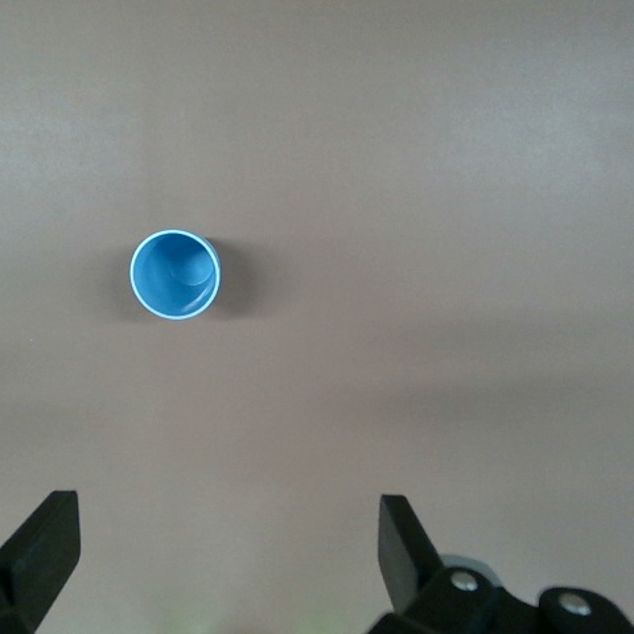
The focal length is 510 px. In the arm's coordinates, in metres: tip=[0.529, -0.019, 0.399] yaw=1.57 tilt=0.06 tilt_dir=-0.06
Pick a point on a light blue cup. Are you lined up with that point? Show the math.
Light blue cup: at (175, 271)
Where the gripper would land: (255, 308)
Offset right in the image ≈ -0.085 m
Offset up in the image ≈ 0.041 m
Image right, in the arm's axes = (cos(yaw), sin(yaw)) = (cos(1.57), sin(1.57)) = (0.001, 1.000)
Image up, in the arm's axes = (-sin(yaw), cos(yaw)) = (-1.000, 0.001)
Move = offset right * image right + offset up * image up = -0.085 * (0.001, 1.000) + 0.041 * (-1.000, 0.001) = (-0.041, -0.085) m
Goal = tip + move = (0.529, -0.019) + (-0.041, -0.085) = (0.488, -0.104) m
Distance to move = sqrt((-0.041)^2 + (-0.085)^2) = 0.094 m
Lined up (within 0.02 m)? 0.094 >= 0.02, so no
